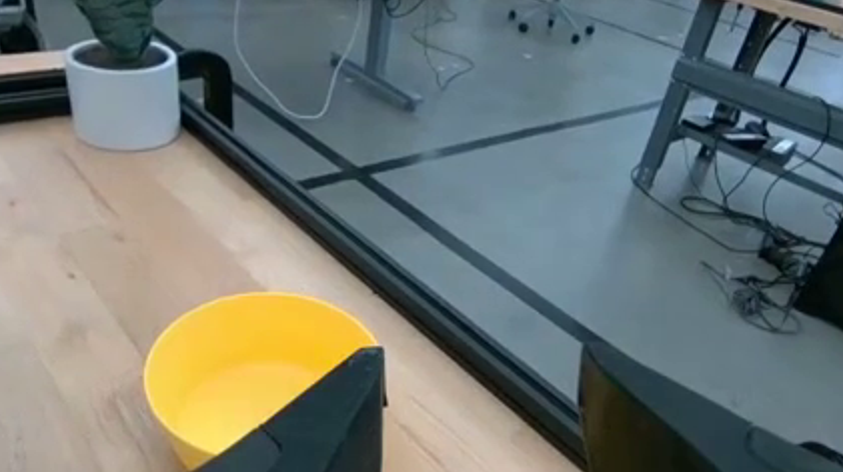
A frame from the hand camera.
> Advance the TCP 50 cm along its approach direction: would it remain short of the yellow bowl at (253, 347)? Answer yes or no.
No
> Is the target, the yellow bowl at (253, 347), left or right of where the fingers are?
left
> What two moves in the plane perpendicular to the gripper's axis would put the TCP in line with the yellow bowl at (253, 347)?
Left: 10.6 cm; down: 12.5 cm
